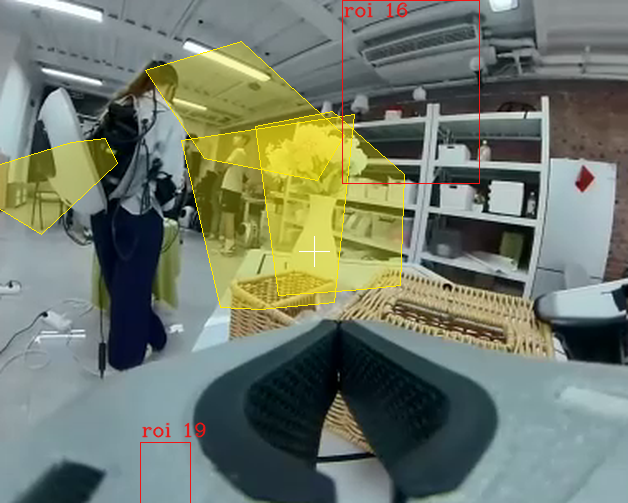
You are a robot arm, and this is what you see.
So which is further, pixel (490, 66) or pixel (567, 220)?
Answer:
pixel (490, 66)
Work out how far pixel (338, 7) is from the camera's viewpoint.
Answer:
5.7 feet
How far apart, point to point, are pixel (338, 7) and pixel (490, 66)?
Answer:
5.8 feet
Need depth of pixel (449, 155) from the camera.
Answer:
6.3 feet
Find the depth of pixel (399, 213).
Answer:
8.7 feet
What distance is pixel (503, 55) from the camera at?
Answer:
4.9 feet
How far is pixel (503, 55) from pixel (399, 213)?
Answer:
6.6 feet
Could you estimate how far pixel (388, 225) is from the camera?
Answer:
8.0 feet
